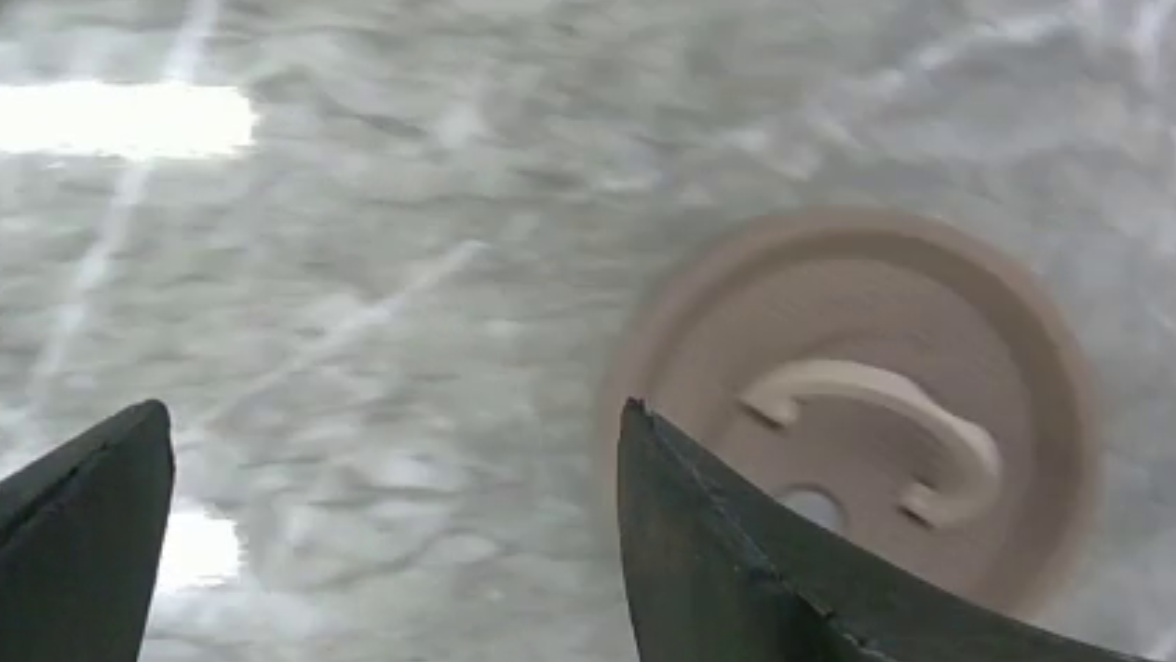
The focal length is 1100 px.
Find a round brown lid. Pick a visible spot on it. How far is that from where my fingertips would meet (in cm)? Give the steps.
Where the fingertips would meet: at (387, 435), depth ≈ 14.9 cm
Round brown lid: at (867, 361), depth ≈ 26.8 cm
Ahead = object depth - fingertip depth = 26.8 - 14.9 = 11.9 cm
Right of the fingertips ≈ 11.3 cm
Down from the fingertips ≈ -0.3 cm
Total distance = √(ahead² + right² + down²) = √(11.9² + 11.3² + (-0.3)²) = 16.4 cm
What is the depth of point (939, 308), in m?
0.264
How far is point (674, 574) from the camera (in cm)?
11.0
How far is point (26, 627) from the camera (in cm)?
9.9
